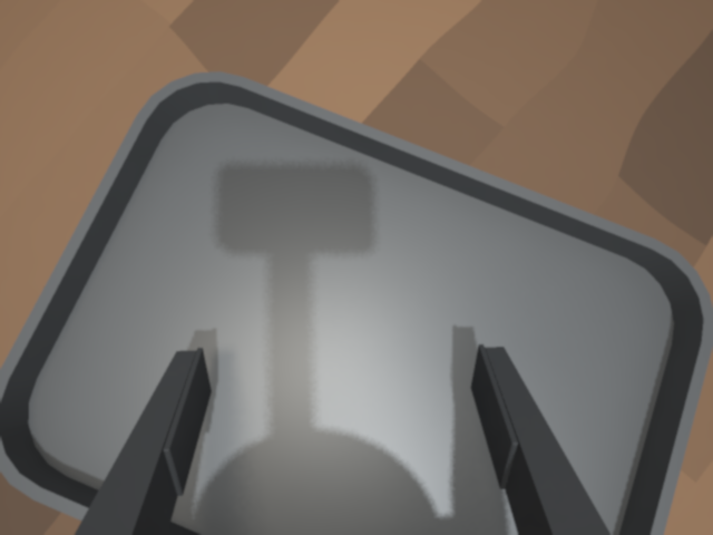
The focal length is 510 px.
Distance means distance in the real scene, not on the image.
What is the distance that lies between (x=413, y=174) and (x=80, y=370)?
130 mm

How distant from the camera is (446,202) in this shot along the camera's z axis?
18.2 centimetres

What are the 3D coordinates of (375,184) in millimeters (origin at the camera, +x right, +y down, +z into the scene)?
(7, -30, 183)

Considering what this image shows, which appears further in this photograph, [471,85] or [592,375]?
[471,85]

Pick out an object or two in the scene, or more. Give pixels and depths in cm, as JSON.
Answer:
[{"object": "tray", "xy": [347, 329], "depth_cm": 17.2}]

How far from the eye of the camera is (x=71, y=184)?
18.2cm

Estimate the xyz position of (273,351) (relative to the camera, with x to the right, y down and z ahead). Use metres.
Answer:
(-0.028, 0.028, 0.170)

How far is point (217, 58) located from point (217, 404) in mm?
126

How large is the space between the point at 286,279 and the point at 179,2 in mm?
117

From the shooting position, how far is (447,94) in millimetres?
194

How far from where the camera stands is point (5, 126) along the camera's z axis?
185 millimetres

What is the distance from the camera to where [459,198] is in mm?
183

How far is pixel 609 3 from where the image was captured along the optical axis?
20.4cm

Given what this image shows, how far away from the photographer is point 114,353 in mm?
168

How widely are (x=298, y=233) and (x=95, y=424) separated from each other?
0.090 meters

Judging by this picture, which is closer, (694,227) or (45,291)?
(45,291)

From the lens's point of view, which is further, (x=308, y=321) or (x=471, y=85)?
(x=471, y=85)

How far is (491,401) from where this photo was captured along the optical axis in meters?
0.134
